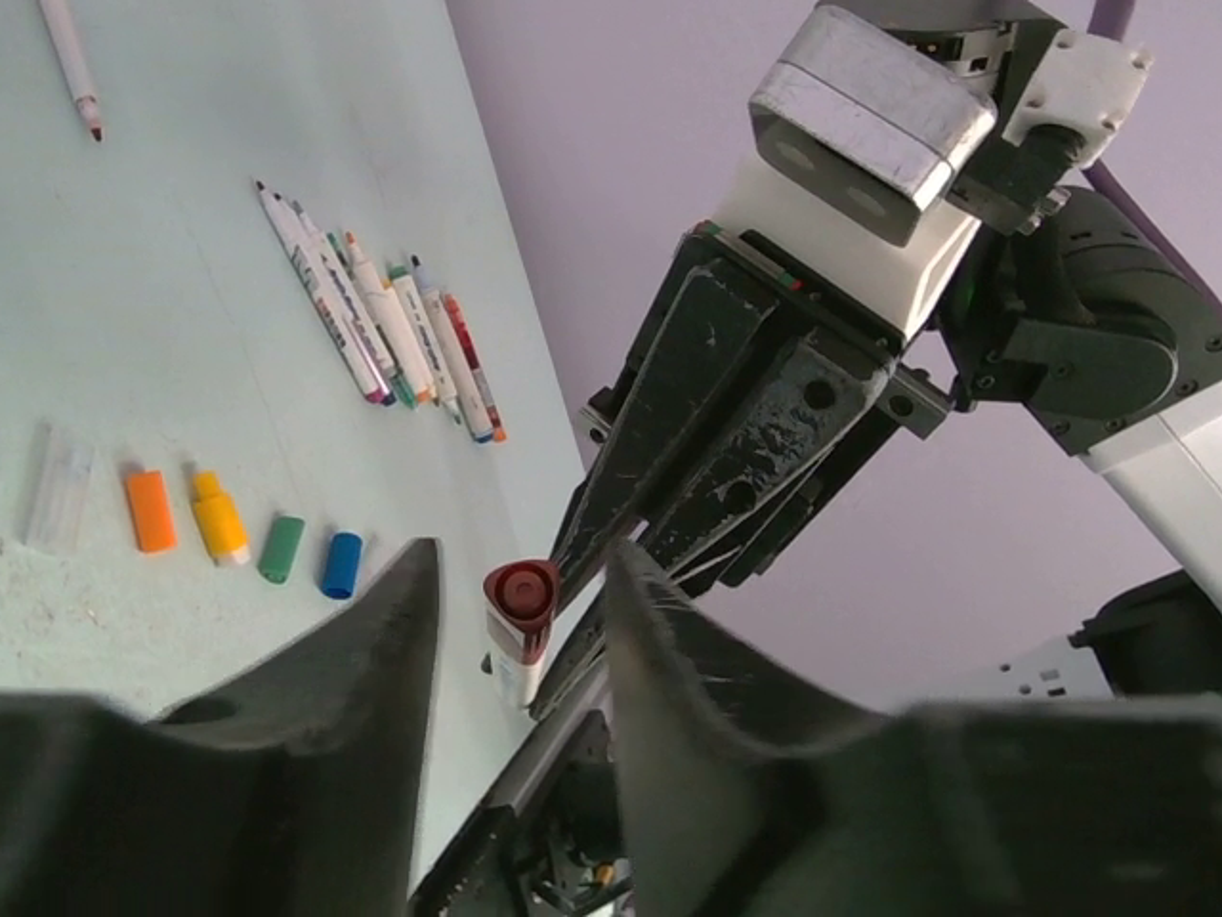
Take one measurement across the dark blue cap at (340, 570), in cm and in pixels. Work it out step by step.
Actual span ≈ 3.3 cm
Endpoints: (335, 599), (348, 533)
Span in pixels = √((348 − 335)² + (599 − 533)²) = 67 px
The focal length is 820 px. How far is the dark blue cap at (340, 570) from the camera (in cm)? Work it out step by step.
Depth = focal length × actual span ÷ span in pixels = 820 × 3.3 ÷ 67 = 40.4 cm
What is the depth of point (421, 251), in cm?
59.4
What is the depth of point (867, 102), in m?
0.155
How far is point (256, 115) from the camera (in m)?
0.446
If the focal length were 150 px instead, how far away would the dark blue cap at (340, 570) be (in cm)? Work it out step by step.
Depth = focal length × actual span ÷ span in pixels = 150 × 3.3 ÷ 67 = 7.4 cm
